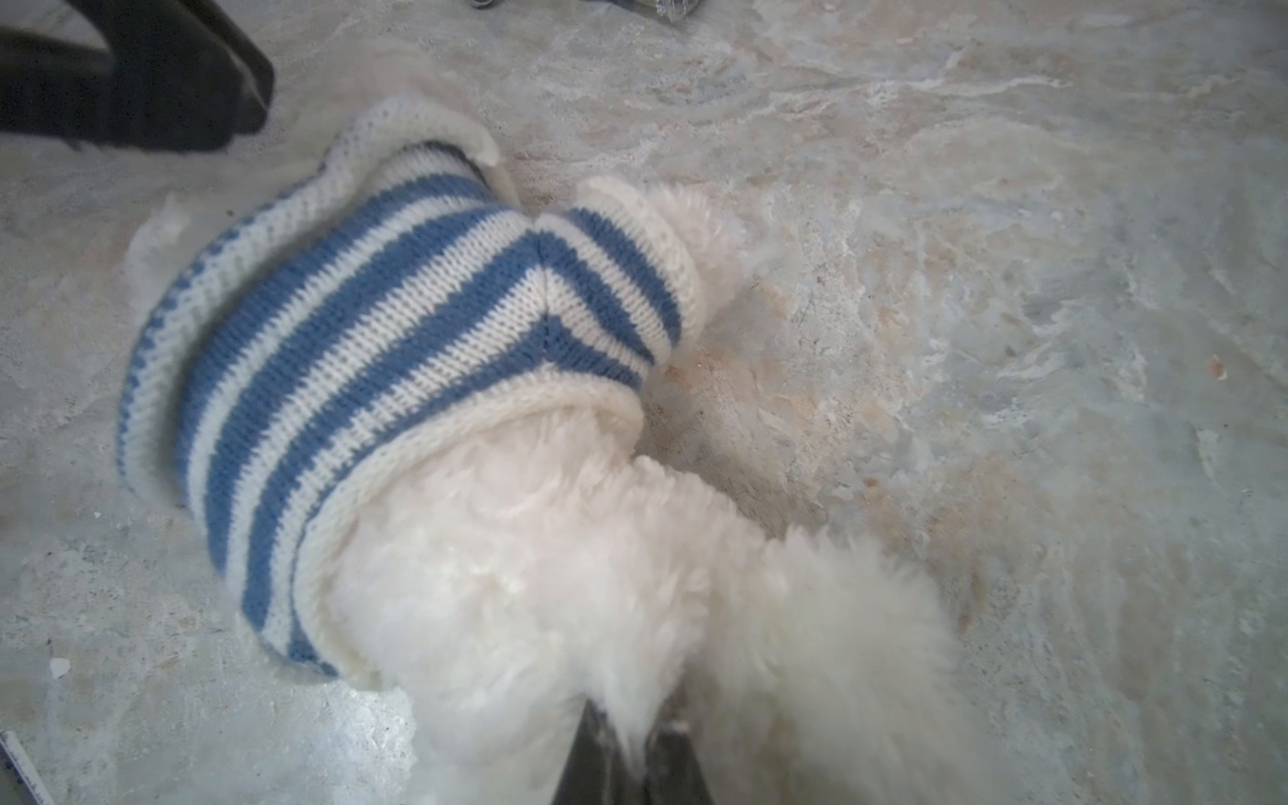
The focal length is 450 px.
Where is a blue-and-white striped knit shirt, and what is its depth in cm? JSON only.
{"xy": [467, 314], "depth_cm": 10.0}
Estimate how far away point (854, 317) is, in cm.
21.5
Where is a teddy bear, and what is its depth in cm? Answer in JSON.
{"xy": [400, 350], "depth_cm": 10.0}
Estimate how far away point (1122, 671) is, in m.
0.161
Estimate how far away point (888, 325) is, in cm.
21.3
